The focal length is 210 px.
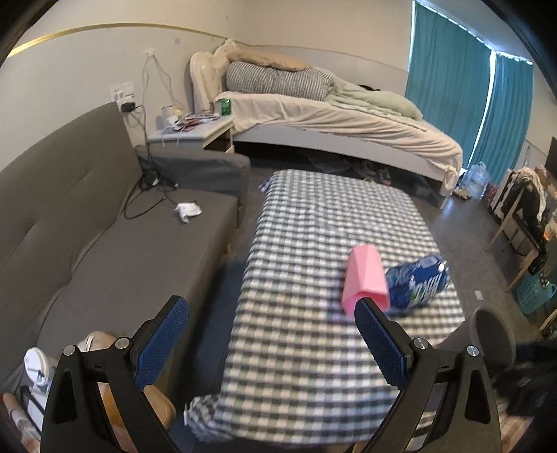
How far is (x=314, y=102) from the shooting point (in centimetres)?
123.2

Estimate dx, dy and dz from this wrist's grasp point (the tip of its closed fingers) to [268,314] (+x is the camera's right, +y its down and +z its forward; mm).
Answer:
(-2, 65, 143)

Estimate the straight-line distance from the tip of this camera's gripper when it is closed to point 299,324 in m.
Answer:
0.158

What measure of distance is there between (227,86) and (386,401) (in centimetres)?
188.0

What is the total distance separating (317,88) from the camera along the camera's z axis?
1.252m

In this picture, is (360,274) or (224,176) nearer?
(360,274)

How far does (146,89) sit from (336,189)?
1.125m

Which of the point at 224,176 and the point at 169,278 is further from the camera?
the point at 224,176

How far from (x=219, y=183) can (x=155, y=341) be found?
2.676 ft

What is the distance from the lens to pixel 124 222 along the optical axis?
687 mm

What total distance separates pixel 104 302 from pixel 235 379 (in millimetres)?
491

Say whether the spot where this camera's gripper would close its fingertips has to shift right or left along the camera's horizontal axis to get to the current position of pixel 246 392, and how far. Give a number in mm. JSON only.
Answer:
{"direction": "left", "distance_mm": 27}

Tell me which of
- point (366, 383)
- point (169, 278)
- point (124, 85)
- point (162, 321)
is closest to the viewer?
point (162, 321)

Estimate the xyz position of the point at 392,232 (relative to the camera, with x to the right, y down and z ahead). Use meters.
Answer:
(0.261, -0.012, 0.404)

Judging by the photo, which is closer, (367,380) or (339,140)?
(367,380)

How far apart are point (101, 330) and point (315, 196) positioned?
0.648 metres

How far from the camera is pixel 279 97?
1.244 meters

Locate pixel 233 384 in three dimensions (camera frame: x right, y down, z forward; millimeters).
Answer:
(-42, 167, 202)

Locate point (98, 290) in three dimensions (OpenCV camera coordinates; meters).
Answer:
(-0.512, 0.153, 0.475)

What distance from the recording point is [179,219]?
70.9cm

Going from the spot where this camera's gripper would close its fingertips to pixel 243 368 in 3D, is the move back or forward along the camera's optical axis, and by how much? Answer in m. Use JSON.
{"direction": "forward", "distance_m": 0.087}

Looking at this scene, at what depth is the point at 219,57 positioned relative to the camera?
1270mm

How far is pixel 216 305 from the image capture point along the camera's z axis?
2.562ft

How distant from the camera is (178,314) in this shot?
9.7 cm

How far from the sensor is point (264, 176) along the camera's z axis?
1.524m

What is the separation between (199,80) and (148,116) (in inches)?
19.39

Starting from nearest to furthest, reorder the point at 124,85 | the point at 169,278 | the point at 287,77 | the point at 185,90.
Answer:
the point at 169,278 < the point at 124,85 < the point at 185,90 < the point at 287,77
